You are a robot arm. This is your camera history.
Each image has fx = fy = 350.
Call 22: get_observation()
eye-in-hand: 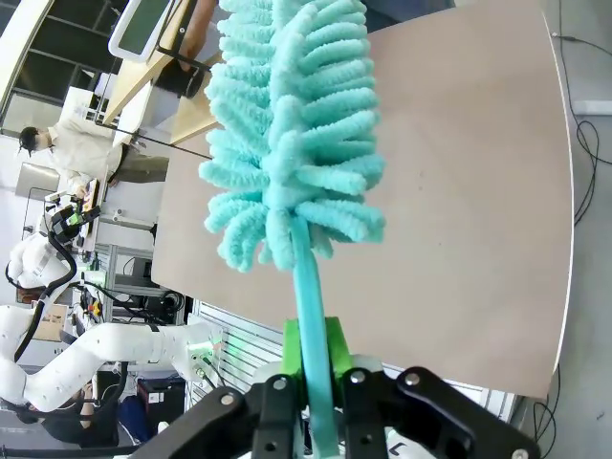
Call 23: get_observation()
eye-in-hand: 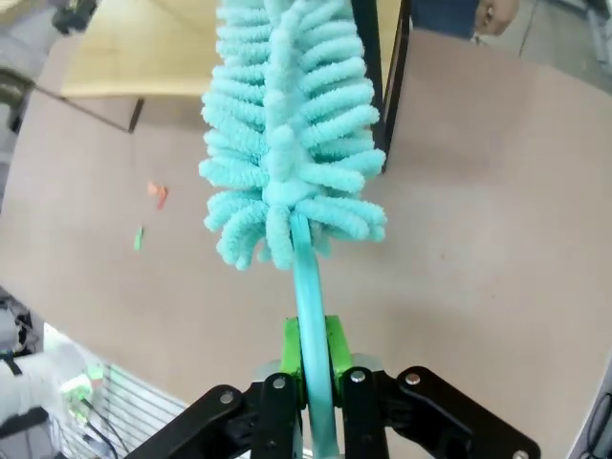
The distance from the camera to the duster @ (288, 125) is 5.5 inches.
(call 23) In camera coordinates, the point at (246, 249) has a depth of 6.3 inches.
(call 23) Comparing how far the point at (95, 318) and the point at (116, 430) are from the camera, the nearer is the point at (95, 318).
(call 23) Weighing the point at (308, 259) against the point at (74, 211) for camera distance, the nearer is the point at (308, 259).
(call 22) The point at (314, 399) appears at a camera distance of 4.7 inches.
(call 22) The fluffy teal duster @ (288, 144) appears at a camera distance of 5.2 inches.
